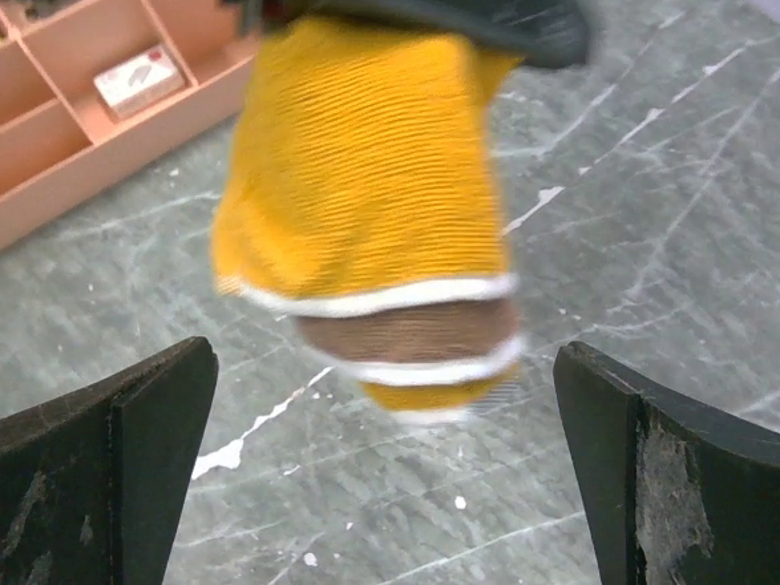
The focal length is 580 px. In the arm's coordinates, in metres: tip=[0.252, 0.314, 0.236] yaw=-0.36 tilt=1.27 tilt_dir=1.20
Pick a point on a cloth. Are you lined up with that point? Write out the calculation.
Cloth: at (359, 245)
Going straight down, the gripper lands at: (384, 355)
Offset right in the picture ≈ -0.006 m
Offset up in the picture ≈ 0.020 m
Picture right, in the arm's axes = (cos(yaw), sin(yaw)) = (cos(-0.36), sin(-0.36)) = (0.936, -0.352)
Picture up, in the arm's axes = (-sin(yaw), cos(yaw)) = (0.352, 0.936)
Move = offset right × picture right + offset up × picture up = -0.006 × (0.936, -0.352) + 0.020 × (0.352, 0.936) = (0.001, 0.021) m
Target = tip + move = (0.252, 0.314) + (0.001, 0.021) = (0.253, 0.335) m
Length of the move = √(0.001² + 0.021²) = 0.021 m
Lined up (within 0.02 m)? 0.021 ≥ 0.02, so no
